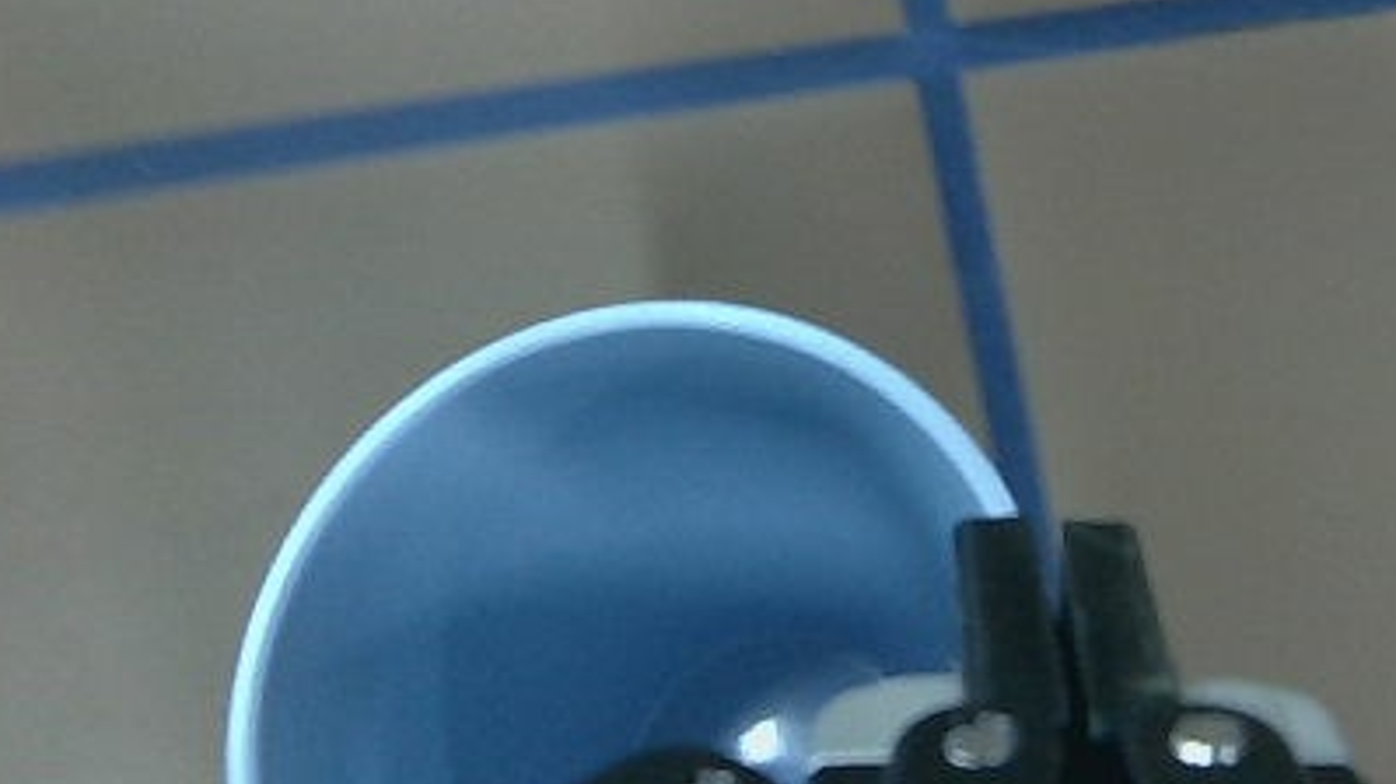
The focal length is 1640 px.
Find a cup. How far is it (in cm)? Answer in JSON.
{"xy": [652, 523], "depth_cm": 22.5}
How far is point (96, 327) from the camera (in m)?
0.30
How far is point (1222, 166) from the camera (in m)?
0.35
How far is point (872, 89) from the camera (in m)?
0.33
